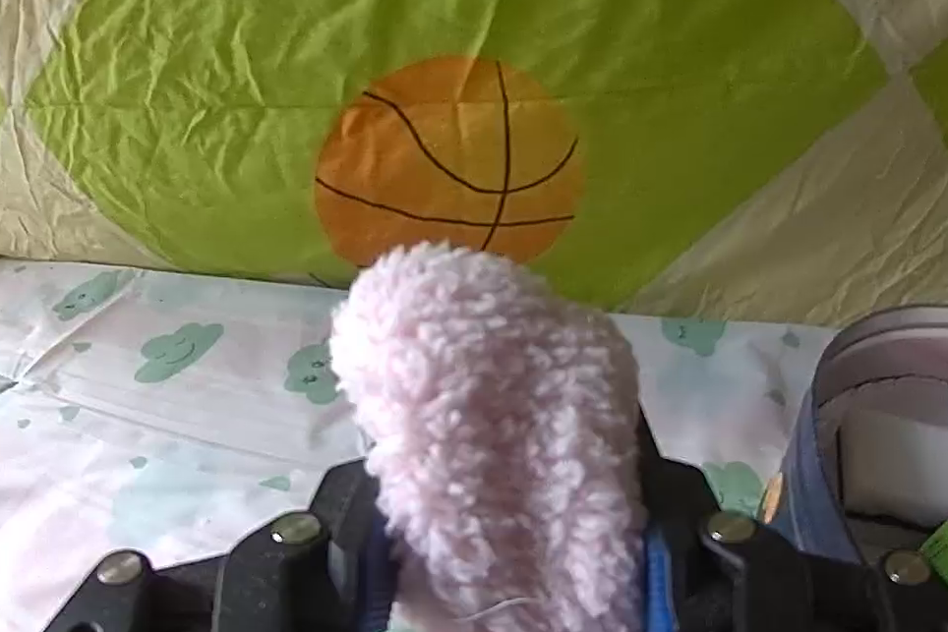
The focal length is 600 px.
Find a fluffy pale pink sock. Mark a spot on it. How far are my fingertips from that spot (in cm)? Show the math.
Where the fingertips would meet: at (511, 419), depth: about 13.1 cm
Fluffy pale pink sock: at (494, 396), depth: about 9.1 cm
Ahead = object depth - fingertip depth = 9.1 - 13.1 = -4.0 cm
Right of the fingertips: about -0.3 cm
Down from the fingertips: about -1.4 cm
Distance = sqrt(ahead^2 + right^2 + down^2) = sqrt((-4.0)^2 + (-0.3)^2 + (-1.4)^2) = 4.2 cm
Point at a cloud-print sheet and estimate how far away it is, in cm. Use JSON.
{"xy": [40, 418], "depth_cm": 23.6}
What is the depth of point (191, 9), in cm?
27.6
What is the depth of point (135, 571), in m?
0.06
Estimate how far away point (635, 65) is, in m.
0.28
